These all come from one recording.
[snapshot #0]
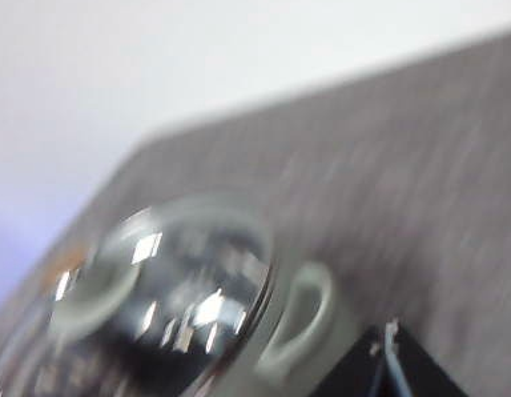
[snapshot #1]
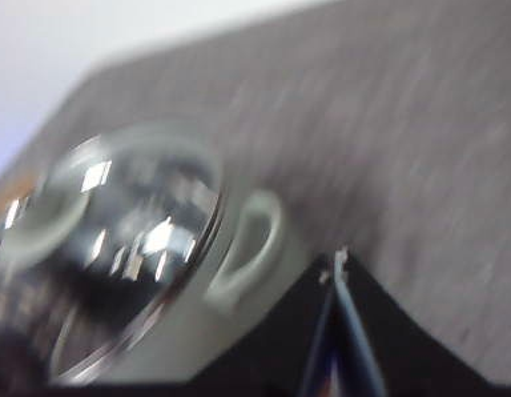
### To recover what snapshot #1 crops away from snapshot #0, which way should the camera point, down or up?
up

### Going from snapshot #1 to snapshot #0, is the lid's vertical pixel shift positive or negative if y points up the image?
negative

